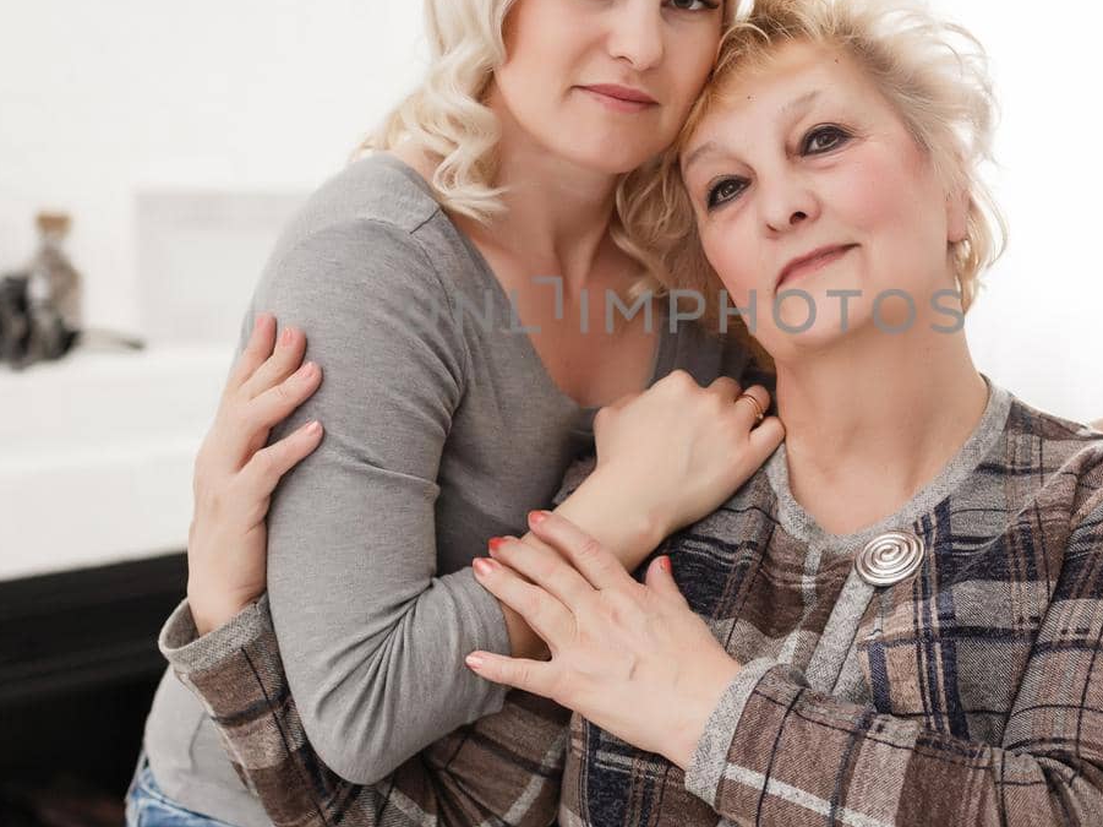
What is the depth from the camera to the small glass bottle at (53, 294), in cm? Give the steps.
Opposite edges: (54, 210), (58, 359)
Physical size across the view: about 25.1 cm
Size in the image = sqrt((58 - 54)^2 + (359 - 210)^2) = 149 px
Focal length: about 1780 px
Distance = focal length * physical size / size in the image = 1780 * 25.1 / 149 = 299.9 cm
